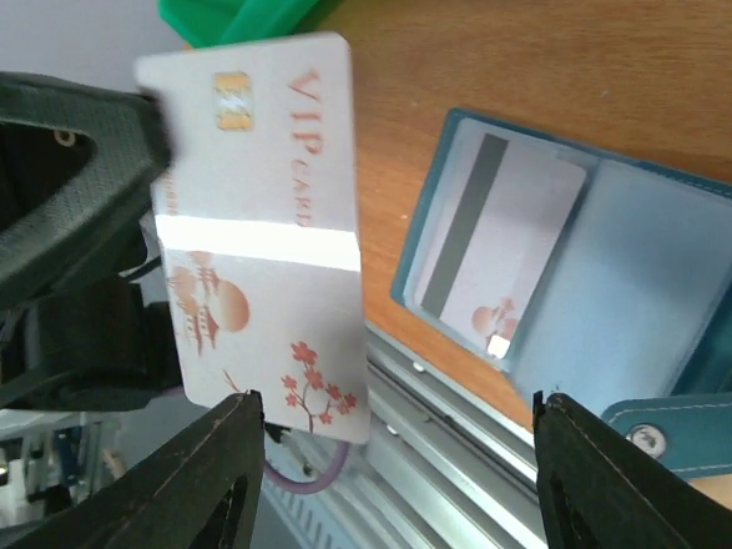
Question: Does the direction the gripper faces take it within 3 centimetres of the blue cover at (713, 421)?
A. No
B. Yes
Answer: A

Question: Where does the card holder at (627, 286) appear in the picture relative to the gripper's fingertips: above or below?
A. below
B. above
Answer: B

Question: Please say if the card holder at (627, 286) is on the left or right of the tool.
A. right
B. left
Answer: A

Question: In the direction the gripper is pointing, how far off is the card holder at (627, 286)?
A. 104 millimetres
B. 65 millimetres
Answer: B

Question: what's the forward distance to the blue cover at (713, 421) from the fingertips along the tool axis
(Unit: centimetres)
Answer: 1.3 centimetres

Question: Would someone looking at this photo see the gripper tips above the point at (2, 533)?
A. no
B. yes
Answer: B

